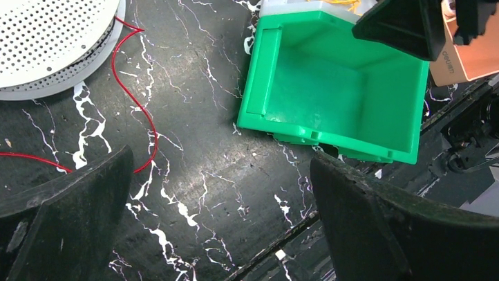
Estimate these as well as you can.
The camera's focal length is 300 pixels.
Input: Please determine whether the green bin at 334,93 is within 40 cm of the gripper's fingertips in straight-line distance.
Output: Yes.
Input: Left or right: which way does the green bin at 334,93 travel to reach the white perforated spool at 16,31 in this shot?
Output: Left.
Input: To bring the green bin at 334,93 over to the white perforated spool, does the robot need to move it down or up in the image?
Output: Up.
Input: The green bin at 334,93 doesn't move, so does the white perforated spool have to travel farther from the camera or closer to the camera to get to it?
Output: Farther.
